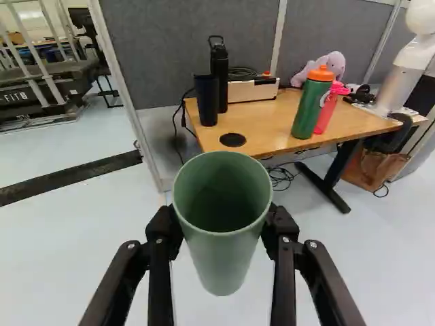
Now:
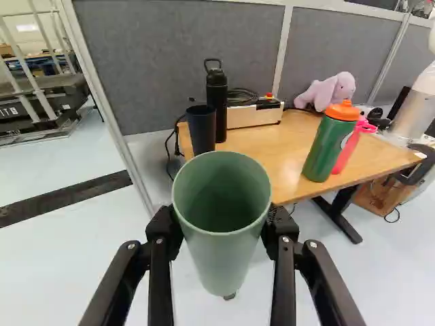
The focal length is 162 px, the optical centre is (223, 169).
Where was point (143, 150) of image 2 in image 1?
[152, 124]
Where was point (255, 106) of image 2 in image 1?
[253, 81]
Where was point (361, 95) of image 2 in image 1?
[355, 76]
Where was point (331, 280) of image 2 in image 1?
on the gripper
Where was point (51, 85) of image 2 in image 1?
[59, 70]
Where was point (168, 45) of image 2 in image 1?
[176, 24]
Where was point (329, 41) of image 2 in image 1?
[324, 23]
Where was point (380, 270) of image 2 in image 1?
[366, 235]
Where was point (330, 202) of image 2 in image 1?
[322, 178]
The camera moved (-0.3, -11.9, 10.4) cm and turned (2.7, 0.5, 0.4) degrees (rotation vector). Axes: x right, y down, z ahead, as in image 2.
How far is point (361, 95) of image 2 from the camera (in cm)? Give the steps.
In image 1: (355, 76)
Lens distortion: small
With the camera's turn undone = (355, 76) rotated by (-2.7, -0.5, -0.4) degrees = (349, 86)
Shift in x = 349 - 361 = -12 px
Pixels from centre = 349 - 223 = 126 px
Depth = (focal length * move right - pixels from centre * move ahead) / shift = (162 * (-0.3) - 126 * 10.4) / (-12) = (-48.6 - 1310.4) / (-12) = -1359 / (-12) = 113.2 cm
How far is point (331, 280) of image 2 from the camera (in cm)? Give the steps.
In image 1: it moves with the camera, so can't triangulate
Depth by eye ≈ 9.3 cm
